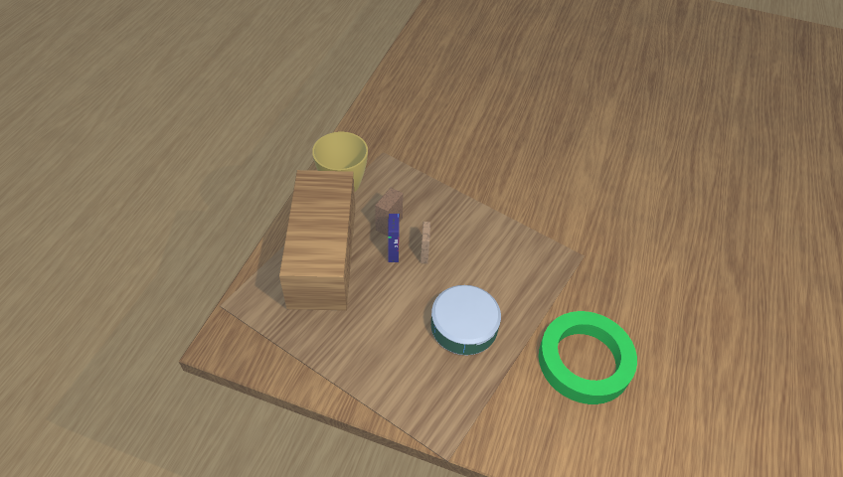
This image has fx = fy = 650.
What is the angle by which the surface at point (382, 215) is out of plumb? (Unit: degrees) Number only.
0

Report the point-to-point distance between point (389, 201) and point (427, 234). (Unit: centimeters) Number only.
7

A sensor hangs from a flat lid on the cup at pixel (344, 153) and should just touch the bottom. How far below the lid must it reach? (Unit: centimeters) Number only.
6

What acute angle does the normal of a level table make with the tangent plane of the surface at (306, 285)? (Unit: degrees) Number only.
0

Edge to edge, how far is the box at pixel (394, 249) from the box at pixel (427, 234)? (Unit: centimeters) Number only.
3

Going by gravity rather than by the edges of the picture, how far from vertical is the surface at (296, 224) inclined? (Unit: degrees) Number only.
90

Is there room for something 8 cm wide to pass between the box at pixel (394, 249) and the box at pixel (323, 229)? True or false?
False.

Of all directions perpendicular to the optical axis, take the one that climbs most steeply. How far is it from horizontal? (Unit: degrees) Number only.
39

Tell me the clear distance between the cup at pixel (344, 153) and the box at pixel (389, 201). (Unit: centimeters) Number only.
5

